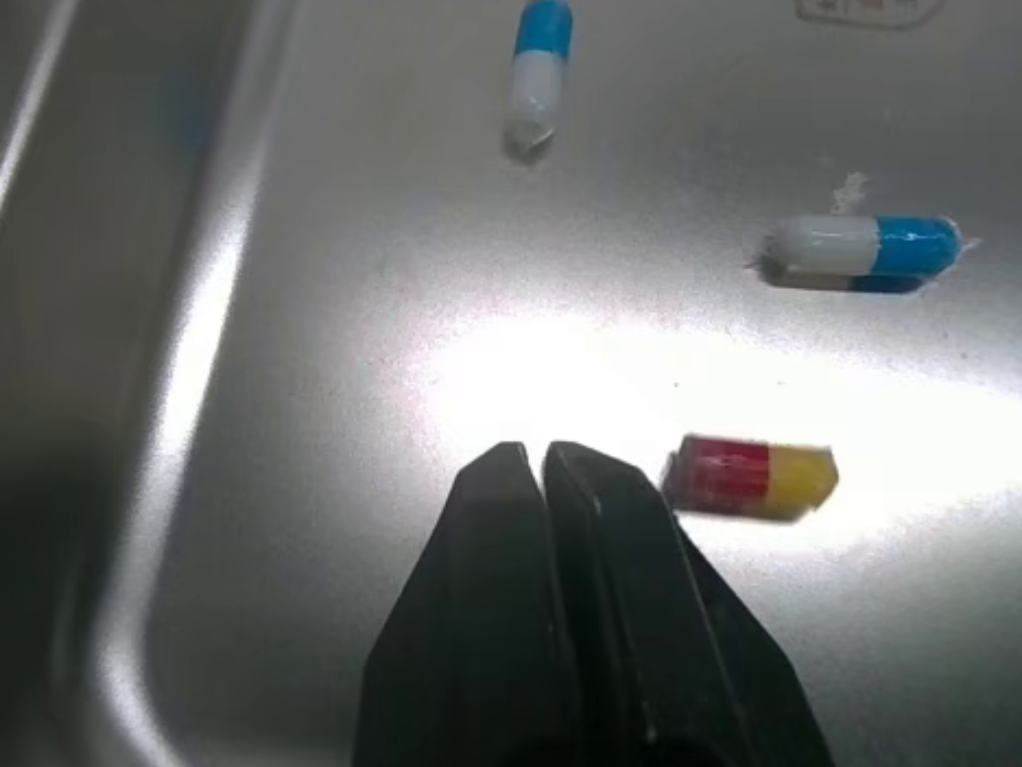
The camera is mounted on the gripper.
Pulling the red-yellow capsule @ 752,475 to centre it in the picture: is the leading edge its left or right side? left
Suppose you stand behind the camera facing the same way. Which shoulder, right or left, is the red-yellow capsule @ 752,475 closer to? right
